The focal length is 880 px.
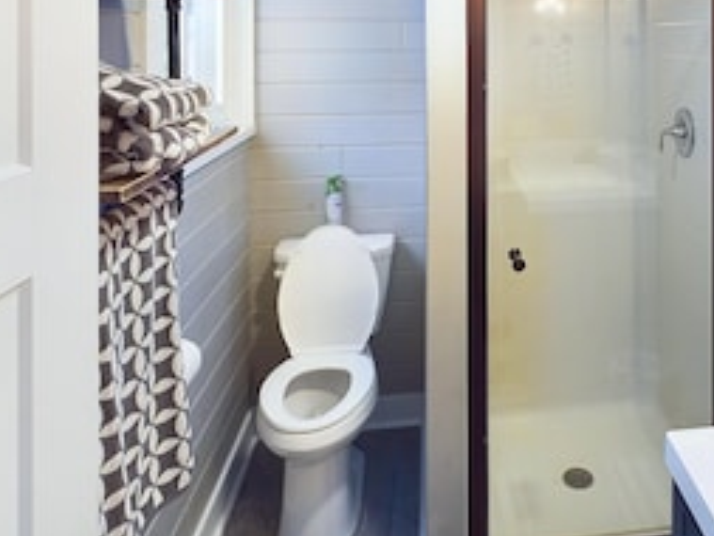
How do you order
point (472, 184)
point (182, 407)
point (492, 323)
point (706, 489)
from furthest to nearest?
point (492, 323)
point (472, 184)
point (182, 407)
point (706, 489)

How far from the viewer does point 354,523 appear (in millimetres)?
2900

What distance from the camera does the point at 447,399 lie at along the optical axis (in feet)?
7.54

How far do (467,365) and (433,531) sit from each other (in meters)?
0.46

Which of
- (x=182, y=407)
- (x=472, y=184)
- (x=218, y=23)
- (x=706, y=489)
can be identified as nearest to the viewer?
(x=706, y=489)

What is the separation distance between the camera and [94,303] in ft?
3.33

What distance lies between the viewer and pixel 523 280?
292cm

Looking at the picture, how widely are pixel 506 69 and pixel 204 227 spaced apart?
1040 mm

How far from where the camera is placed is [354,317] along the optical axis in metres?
3.09

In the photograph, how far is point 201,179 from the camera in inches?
107

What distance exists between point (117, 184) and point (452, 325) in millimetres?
1069

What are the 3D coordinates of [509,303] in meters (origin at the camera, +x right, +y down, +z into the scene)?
(0.51, 0.12, 2.86)

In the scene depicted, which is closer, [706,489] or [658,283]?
[706,489]

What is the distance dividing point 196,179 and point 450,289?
83cm

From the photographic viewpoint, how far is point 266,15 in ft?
11.4

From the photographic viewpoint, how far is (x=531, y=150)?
2.79 m

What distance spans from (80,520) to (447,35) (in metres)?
1.55

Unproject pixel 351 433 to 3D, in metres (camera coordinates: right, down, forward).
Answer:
(-0.01, 0.49, 2.62)

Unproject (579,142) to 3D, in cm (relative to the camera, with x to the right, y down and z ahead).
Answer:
(74, -42, 284)

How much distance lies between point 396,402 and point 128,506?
225 centimetres

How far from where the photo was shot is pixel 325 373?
3007 mm

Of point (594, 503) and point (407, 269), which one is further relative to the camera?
point (407, 269)

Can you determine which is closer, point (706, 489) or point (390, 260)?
point (706, 489)
